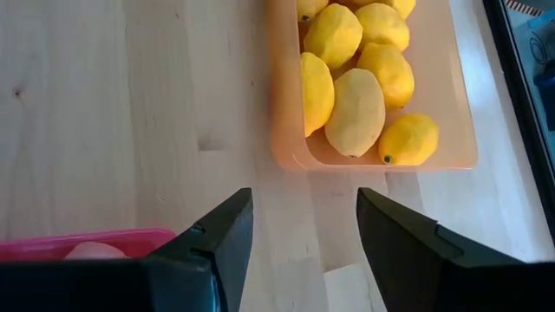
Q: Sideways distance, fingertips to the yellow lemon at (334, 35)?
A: right 4 centimetres
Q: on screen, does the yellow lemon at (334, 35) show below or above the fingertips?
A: above
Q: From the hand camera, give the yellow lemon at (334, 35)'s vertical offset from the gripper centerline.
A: up 7 centimetres
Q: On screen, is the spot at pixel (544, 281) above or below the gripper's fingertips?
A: below
